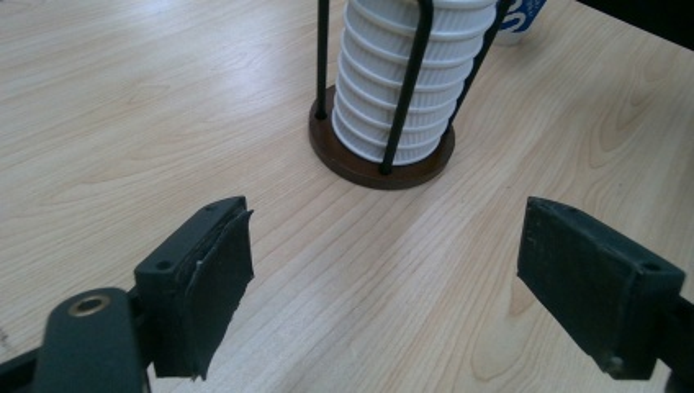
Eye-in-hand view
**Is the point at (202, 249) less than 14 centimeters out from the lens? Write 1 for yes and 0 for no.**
1

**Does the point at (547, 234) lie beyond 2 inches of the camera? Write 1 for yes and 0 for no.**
1

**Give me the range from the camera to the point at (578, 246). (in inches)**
3

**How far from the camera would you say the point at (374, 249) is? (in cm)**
21

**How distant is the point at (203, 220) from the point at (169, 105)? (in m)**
0.22

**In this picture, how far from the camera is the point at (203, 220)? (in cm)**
8

